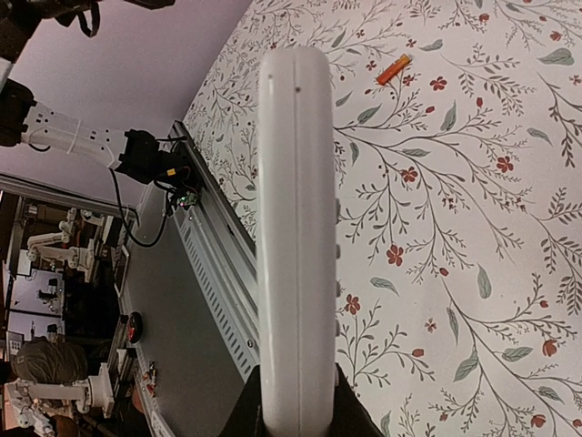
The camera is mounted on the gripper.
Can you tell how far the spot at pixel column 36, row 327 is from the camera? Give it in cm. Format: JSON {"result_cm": 263.7}
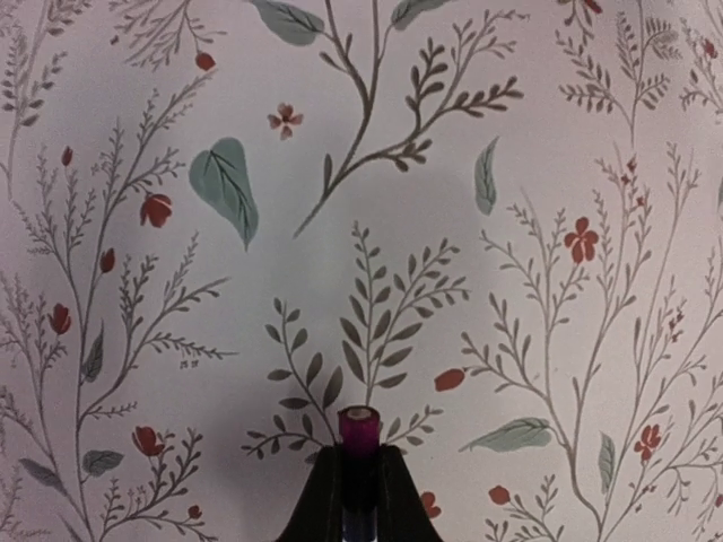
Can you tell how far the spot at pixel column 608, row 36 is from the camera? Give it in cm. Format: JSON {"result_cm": 11.3}
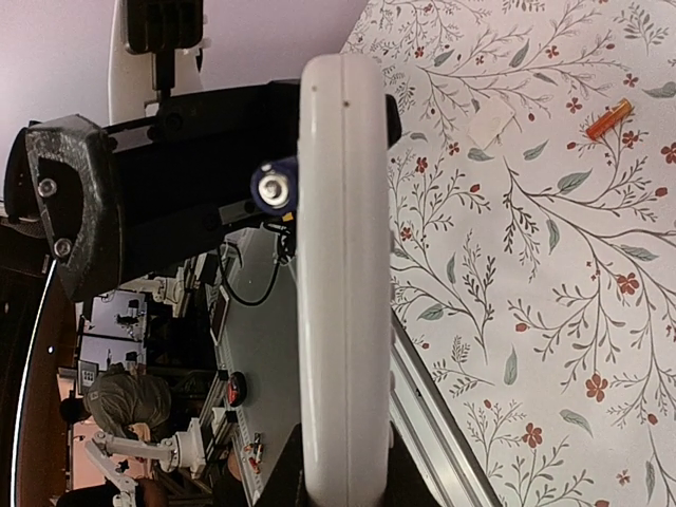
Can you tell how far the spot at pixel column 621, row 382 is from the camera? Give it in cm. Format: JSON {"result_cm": 17.7}
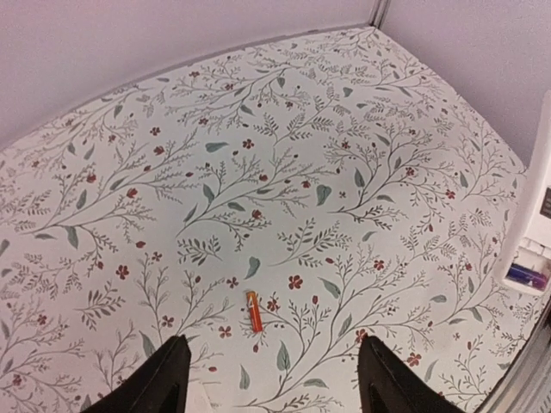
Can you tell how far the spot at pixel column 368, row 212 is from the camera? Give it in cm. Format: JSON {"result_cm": 36.5}
